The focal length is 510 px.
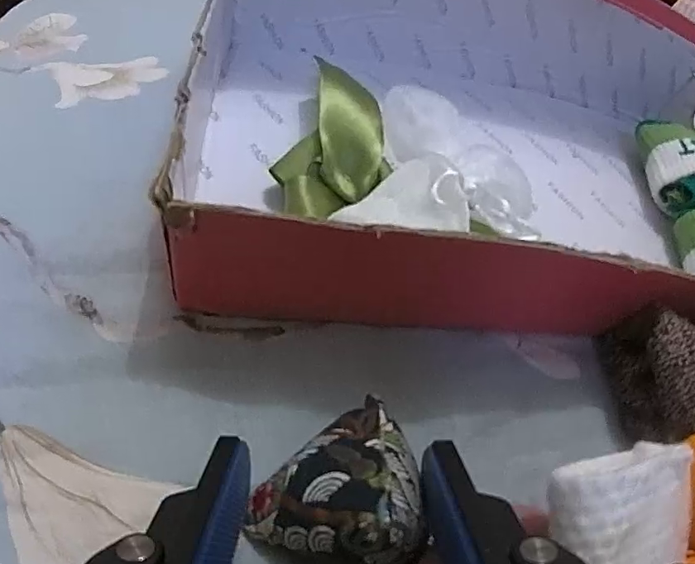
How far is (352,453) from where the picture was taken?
4.29 inches

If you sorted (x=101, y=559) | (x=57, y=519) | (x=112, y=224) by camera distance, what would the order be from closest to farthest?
1. (x=101, y=559)
2. (x=57, y=519)
3. (x=112, y=224)

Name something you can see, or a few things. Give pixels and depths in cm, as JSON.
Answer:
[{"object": "red box", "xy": [353, 274], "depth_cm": 13.4}, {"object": "white cloth", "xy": [622, 514], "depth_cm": 8.1}, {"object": "dark patterned pouch", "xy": [341, 494], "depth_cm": 10.1}]

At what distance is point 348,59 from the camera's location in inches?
9.87

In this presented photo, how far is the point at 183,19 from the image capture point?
0.278 metres

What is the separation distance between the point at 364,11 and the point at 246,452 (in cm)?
21.7

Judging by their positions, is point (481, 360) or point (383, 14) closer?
point (481, 360)

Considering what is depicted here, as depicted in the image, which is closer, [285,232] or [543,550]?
[543,550]

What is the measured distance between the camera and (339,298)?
143mm

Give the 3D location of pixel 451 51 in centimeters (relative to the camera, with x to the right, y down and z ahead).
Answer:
(5.7, -12.7, 25.4)

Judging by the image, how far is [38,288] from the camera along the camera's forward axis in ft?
0.443

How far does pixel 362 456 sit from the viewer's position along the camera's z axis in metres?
0.108

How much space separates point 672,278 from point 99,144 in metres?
0.212

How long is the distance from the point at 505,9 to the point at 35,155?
23.3cm

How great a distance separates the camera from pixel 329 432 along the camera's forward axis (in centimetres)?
11.8

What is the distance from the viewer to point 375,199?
0.154 metres

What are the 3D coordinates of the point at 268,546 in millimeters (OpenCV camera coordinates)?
(-20, 66, 113)

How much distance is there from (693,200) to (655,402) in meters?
0.126
